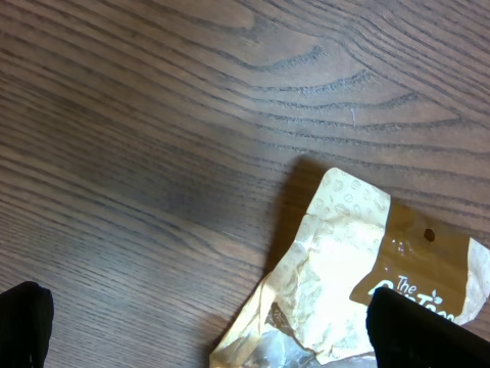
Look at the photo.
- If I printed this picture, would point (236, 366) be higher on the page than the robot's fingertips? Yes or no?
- no
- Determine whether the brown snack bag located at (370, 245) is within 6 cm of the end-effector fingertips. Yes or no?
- no
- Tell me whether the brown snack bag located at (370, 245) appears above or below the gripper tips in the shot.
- above
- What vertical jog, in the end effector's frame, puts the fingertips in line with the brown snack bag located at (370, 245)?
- 3.2 cm down
